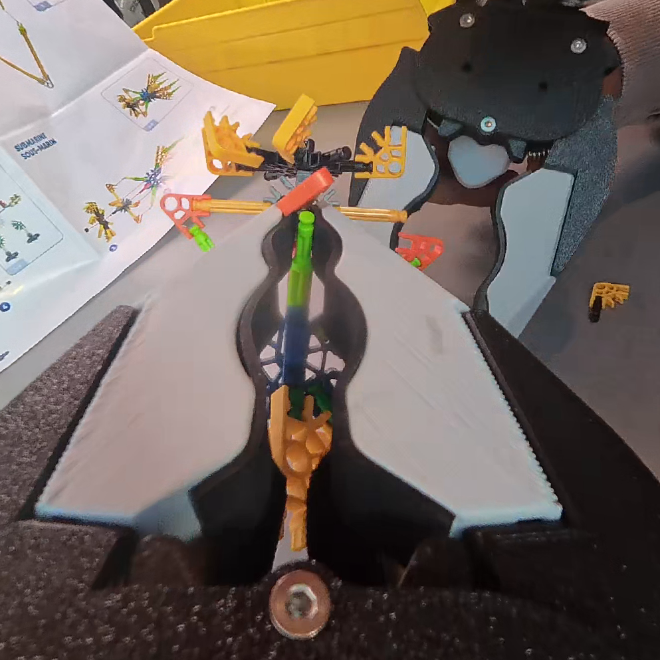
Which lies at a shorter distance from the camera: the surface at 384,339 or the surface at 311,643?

the surface at 311,643

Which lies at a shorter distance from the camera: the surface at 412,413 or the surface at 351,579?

the surface at 412,413

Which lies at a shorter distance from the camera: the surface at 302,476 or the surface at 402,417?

the surface at 402,417

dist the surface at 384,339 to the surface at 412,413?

1.6 cm

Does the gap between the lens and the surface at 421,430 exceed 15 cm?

no

